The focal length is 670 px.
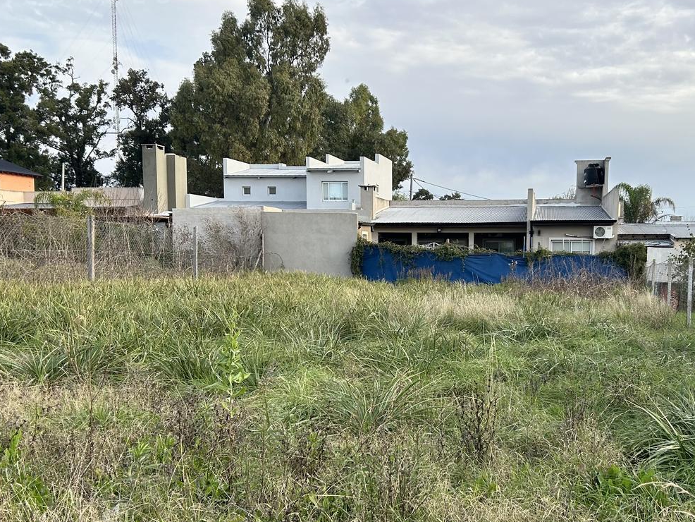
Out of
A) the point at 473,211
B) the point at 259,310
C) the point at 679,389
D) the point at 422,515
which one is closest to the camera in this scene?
the point at 422,515

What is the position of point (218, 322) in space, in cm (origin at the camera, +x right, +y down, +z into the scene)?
(-140, 69, 746)

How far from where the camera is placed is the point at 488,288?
14.0m

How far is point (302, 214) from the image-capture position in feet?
82.6

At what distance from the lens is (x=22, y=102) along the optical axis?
49.9m

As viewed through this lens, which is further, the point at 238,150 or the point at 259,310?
the point at 238,150

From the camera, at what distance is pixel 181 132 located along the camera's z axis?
41905mm

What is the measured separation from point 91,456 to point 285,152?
1515 inches

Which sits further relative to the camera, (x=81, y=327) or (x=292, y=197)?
(x=292, y=197)

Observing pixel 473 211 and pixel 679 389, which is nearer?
pixel 679 389

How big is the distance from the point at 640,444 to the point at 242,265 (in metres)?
17.3

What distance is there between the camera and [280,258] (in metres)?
25.2

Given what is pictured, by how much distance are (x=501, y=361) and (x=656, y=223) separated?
116ft

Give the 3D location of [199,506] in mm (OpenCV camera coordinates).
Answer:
(-694, 1154, 3132)

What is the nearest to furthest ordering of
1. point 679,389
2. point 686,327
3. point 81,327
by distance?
point 679,389
point 81,327
point 686,327

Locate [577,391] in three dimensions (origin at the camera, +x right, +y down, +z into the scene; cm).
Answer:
(189, 107, 526)

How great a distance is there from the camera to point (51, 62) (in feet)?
162

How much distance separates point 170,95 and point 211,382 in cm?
4537

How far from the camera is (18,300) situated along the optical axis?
7956 millimetres

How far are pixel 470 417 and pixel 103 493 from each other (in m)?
2.28

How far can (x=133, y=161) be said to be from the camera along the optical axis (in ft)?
160

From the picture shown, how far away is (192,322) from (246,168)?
31.0 m

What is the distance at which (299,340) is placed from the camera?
685cm
